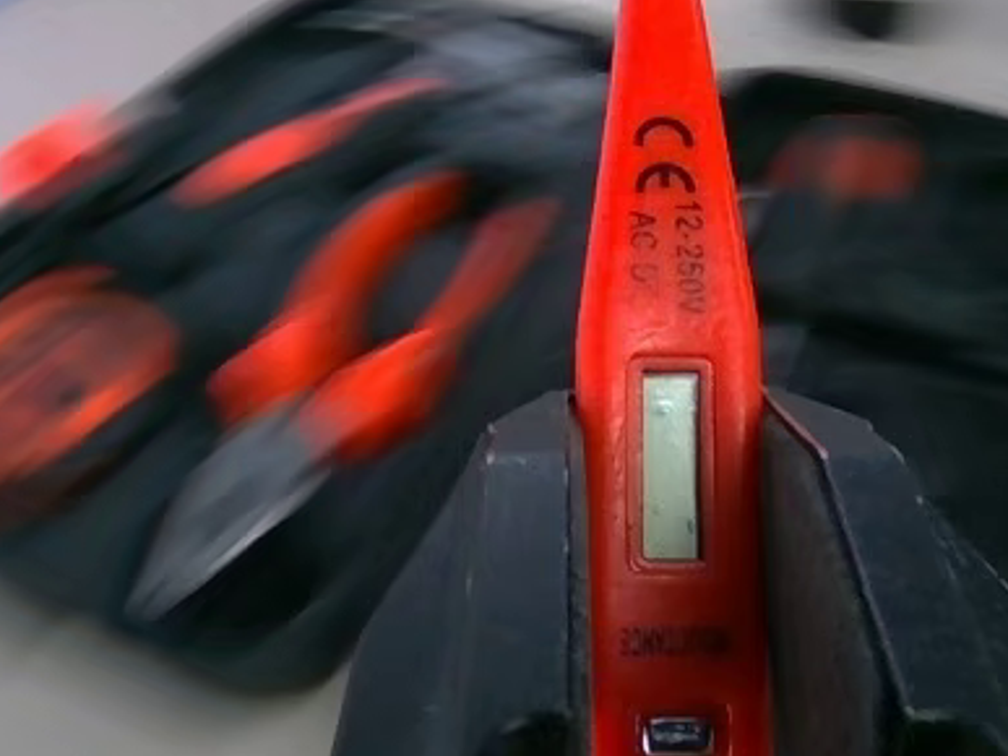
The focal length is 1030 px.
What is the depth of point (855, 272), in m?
0.264
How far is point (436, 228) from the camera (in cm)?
27.3
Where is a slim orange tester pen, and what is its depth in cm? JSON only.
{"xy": [668, 400], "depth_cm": 9.1}
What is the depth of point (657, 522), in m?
0.089
